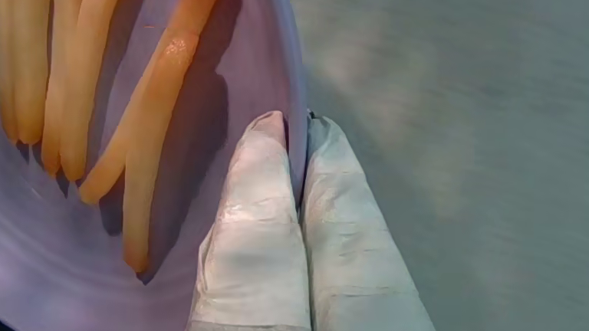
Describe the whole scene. Several yellow-orange sticks that look like french fries lie on a purple plate or shallow dish at the left. Two gripper fingers wrapped in white material reach up from the bottom, one on each side of the dish's rim. A blurry grey-green surface fills the right side.
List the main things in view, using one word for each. Fries, plate, gripper, surface
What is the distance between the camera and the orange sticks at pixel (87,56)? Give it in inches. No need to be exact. 6 in
